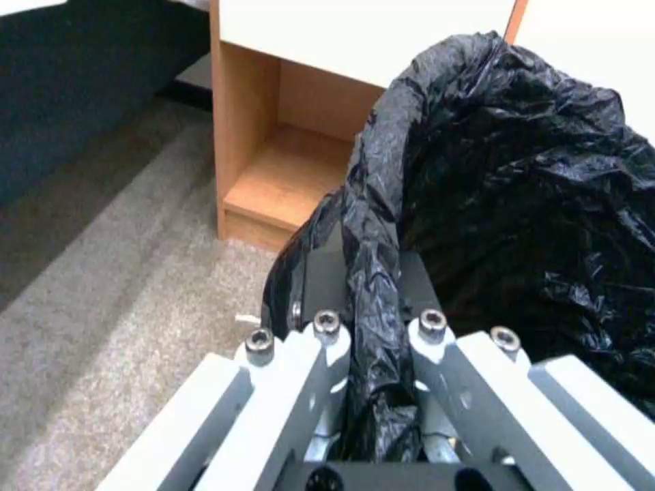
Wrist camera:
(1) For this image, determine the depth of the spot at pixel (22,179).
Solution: The spot at pixel (22,179) is at a depth of 34.3 centimeters.
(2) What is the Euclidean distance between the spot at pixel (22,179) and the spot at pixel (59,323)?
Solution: The direct distance between the spot at pixel (22,179) and the spot at pixel (59,323) works out to 20.2 centimeters.
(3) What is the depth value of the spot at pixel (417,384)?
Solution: Looking through the camera, the spot at pixel (417,384) is about 8.9 centimeters away.
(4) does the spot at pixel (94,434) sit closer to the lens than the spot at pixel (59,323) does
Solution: Yes.
